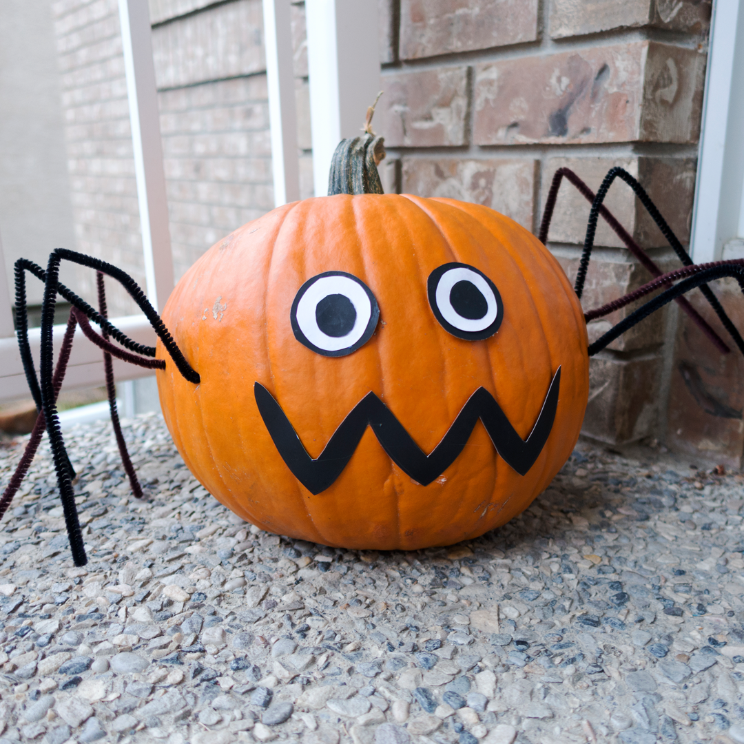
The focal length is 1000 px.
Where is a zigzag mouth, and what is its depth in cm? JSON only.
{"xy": [402, 440], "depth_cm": 60.7}
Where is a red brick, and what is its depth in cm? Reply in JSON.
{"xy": [592, 95], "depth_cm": 77.8}
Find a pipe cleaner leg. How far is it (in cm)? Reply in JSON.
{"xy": [53, 412], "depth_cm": 63.2}
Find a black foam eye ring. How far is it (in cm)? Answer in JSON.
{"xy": [334, 314], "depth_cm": 60.5}
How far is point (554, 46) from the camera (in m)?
0.801
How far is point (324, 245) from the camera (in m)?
0.626
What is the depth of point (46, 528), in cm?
74.2
